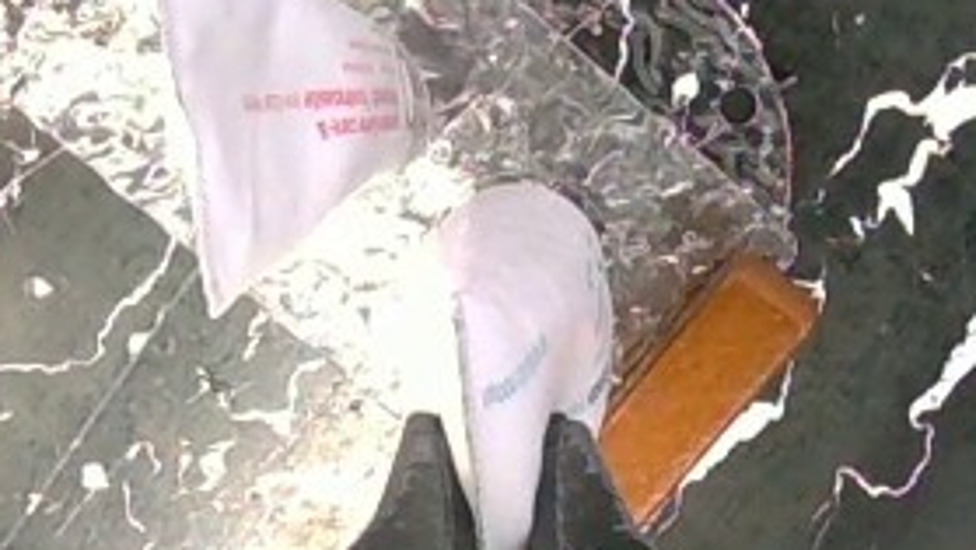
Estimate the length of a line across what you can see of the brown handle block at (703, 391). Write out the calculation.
Actual size ≈ 1.9 cm
Endpoints: (658, 354), (736, 418)
Size in pixels = √((736 − 658)² + (418 − 354)²) = 101 px
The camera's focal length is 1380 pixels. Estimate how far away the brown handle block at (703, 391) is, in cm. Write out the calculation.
Distance from the camera = focal length × actual size ÷ size in pixels = 1380 × 1.9 ÷ 101 = 26.0 cm
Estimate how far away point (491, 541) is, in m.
0.106
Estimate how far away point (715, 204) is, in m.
0.254
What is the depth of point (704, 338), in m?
0.247
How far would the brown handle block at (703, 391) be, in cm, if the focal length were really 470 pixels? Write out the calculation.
Distance from the camera = focal length × actual size ÷ size in pixels = 470 × 1.9 ÷ 101 = 8.8 cm
